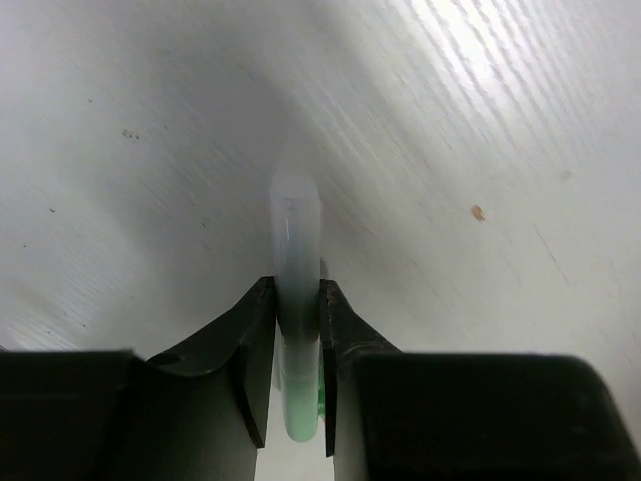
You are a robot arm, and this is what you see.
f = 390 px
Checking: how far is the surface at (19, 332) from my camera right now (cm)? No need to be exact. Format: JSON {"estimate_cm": 18}
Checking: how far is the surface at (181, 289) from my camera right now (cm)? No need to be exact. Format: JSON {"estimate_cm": 16}
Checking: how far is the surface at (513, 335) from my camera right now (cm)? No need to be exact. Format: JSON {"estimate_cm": 17}
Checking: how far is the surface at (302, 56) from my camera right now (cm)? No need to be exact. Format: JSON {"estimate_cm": 11}
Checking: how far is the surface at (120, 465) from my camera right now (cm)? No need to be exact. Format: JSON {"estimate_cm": 4}
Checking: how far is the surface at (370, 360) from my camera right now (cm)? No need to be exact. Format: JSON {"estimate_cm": 4}
